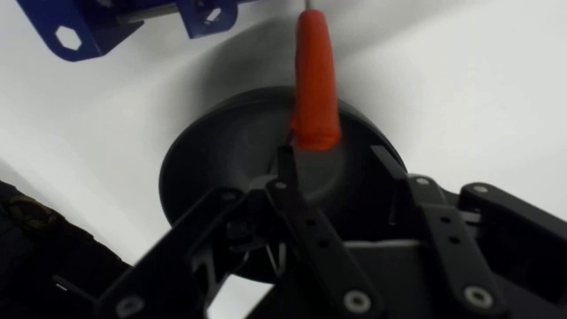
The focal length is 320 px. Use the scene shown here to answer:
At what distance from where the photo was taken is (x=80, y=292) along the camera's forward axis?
1473 mm

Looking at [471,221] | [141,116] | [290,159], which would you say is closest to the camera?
[471,221]

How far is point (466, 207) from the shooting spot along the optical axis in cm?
12.2

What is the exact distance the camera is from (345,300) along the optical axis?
2.61 inches

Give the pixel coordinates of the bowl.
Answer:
(213, 146)

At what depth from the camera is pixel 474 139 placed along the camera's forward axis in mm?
256

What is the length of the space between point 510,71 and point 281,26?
159mm

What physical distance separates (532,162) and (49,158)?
1.450ft

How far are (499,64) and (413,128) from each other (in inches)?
2.73

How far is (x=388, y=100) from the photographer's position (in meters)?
0.246

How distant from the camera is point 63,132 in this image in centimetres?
30.7

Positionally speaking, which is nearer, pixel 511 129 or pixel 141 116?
pixel 511 129

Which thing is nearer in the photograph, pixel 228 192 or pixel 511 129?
pixel 228 192

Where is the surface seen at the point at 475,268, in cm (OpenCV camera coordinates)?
(4.3, 2.5, 7.4)

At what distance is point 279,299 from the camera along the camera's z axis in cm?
7.6

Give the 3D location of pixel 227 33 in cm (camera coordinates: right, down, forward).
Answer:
(-4.2, -9.1, 23.2)

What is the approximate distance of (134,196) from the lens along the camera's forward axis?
1.139 ft

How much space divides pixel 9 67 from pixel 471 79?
365mm
